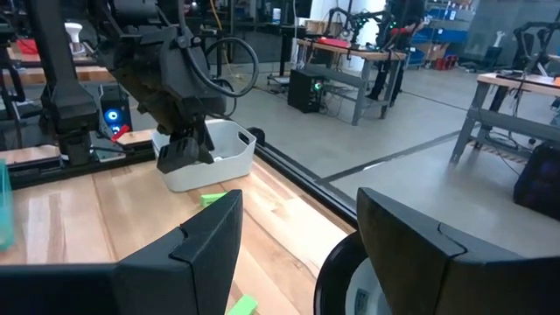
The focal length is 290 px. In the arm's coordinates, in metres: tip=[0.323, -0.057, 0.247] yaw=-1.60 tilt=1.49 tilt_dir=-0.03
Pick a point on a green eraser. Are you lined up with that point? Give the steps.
Green eraser: at (248, 300)
Where the gripper would land if it went straight down: below the picture
Error right in the picture ≈ -0.038 m
Error up in the picture ≈ 0.143 m
Picture right, in the arm's axes = (cos(yaw), sin(yaw)) = (cos(-1.60), sin(-1.60)) = (-0.029, -1.000)
Picture up, in the arm's axes = (-sin(yaw), cos(yaw)) = (1.000, -0.029)
Move = error right · picture right + error up · picture up = -0.038 · (-0.029, -1.000) + 0.143 · (1.000, -0.029) = (0.144, 0.034) m
Target = tip + move = (0.323, -0.057) + (0.144, 0.034) = (0.467, -0.023) m
Length of the move = √(0.144² + 0.034²) = 0.148 m
Lined up (within 0.02 m)? 0.148 ≥ 0.02, so no
